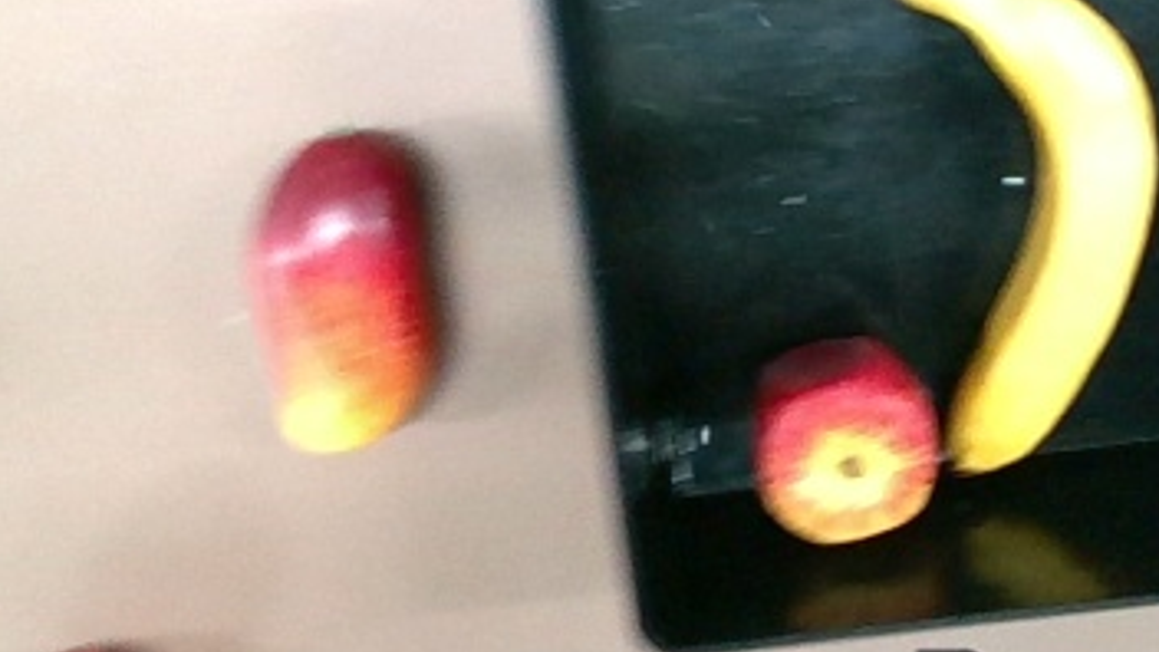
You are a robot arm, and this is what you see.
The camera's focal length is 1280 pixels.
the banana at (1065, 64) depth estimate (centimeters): 44
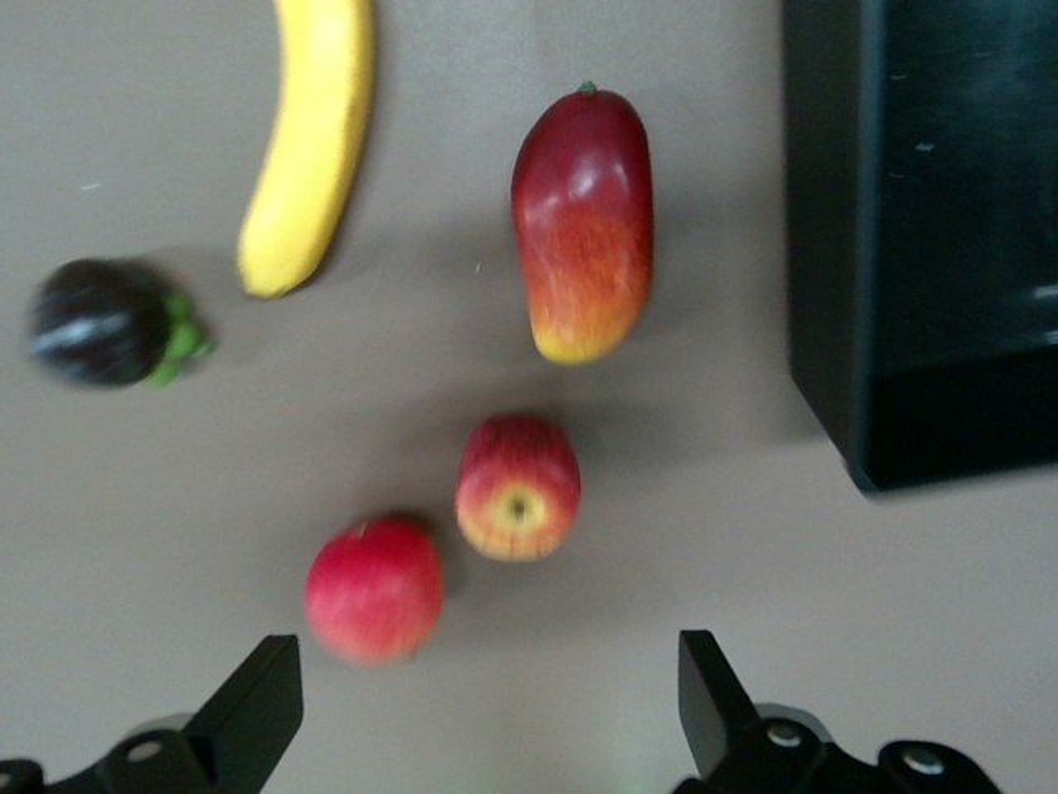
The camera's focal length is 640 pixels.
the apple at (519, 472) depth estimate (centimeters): 32
